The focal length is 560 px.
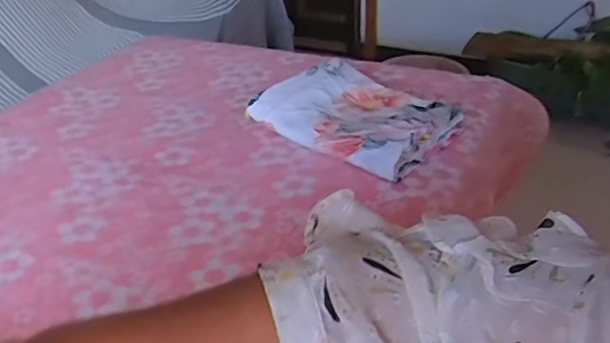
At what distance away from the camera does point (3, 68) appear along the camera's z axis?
1437 mm

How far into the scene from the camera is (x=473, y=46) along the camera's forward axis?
2560 millimetres

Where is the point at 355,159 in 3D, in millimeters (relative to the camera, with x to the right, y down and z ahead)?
(54, -13, 606)

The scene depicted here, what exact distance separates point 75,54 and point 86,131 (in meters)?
0.965

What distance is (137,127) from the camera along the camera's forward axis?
0.715m

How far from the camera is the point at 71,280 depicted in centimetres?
48.4

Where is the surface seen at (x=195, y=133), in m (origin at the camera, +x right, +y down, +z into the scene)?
(-0.137, -0.048, 0.700)

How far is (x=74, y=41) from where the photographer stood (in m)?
1.594

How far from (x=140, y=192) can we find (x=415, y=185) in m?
0.288

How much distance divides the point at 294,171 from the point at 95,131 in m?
0.275

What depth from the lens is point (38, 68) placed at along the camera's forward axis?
4.892 feet

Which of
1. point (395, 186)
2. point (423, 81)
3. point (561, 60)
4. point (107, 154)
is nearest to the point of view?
point (395, 186)

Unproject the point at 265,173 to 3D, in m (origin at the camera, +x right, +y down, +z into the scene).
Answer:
(-0.043, 0.003, 0.613)

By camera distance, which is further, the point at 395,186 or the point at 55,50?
the point at 55,50

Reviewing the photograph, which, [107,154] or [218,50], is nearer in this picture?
[107,154]

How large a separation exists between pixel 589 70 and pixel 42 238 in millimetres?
2436

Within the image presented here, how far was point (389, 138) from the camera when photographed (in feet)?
1.972

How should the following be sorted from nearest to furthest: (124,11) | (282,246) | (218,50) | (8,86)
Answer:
1. (282,246)
2. (218,50)
3. (8,86)
4. (124,11)

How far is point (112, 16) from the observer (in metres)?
1.689

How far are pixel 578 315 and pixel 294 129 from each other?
42.9 centimetres

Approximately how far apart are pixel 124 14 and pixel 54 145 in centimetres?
112.7

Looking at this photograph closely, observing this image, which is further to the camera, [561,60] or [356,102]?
[561,60]

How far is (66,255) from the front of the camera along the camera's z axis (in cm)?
51.1
